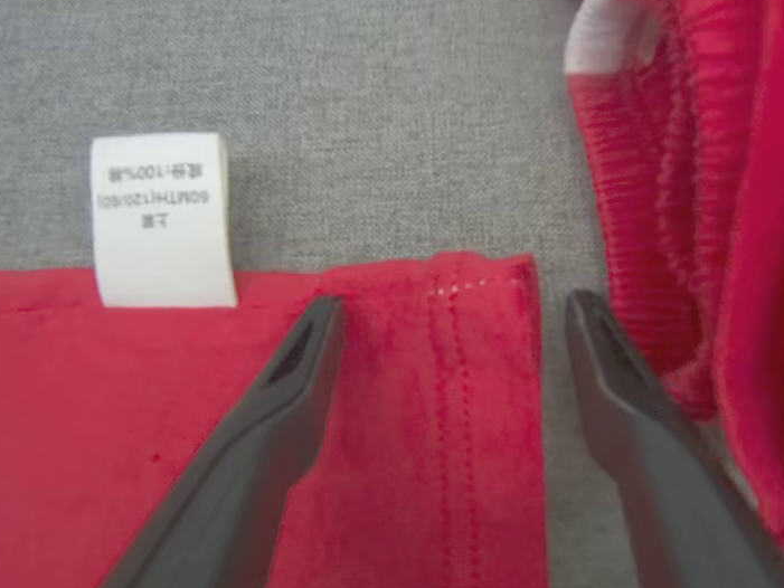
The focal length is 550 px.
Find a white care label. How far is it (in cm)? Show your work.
Location: (164, 221)
Edges: (155, 133), (167, 307)
Span in pixels = √((167 − 155)² + (307 − 133)²) = 174 px
Actual span ≈ 3.7 cm
Depth = focal length × actual span ÷ span in pixels = 550 × 3.7 ÷ 174 = 11.7 cm
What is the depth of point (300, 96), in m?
0.138
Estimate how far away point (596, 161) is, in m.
0.122
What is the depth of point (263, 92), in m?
0.139
